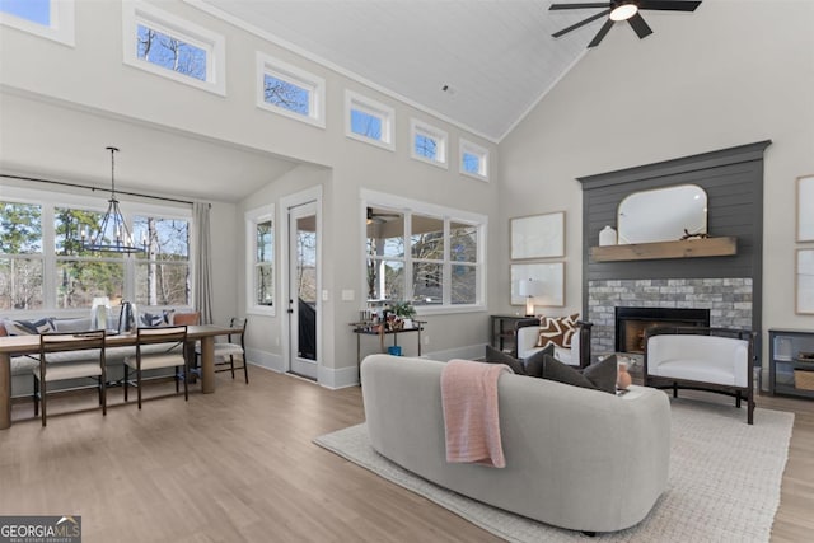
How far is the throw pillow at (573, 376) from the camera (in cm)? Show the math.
Endpoints: (542, 375), (617, 375)
Real size ~ 39.1 cm
Size in the image = 617 - 542 = 75 px
Focal length ~ 400 px
Distance = focal length * real size / size in the image = 400 * 39.1 / 75 = 208.5 cm
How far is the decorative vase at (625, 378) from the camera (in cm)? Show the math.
Endpoints: (624, 363), (624, 390)
Real size ~ 16.7 cm
Size in the image = 390 - 363 = 27 px
Distance = focal length * real size / size in the image = 400 * 16.7 / 27 = 247.4 cm
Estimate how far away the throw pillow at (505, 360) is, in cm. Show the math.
Endpoints: (485, 353), (523, 368)
Real size ~ 23.6 cm
Size in the image = sqrt((523 - 485)**2 + (368 - 353)**2) = 41 px
Distance = focal length * real size / size in the image = 400 * 23.6 / 41 = 230.2 cm
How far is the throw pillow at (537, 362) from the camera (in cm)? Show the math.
Endpoints: (523, 368), (554, 349)
Real size ~ 20.2 cm
Size in the image = sqrt((554 - 523)**2 + (368 - 349)**2) = 36 px
Distance = focal length * real size / size in the image = 400 * 20.2 / 36 = 224.4 cm
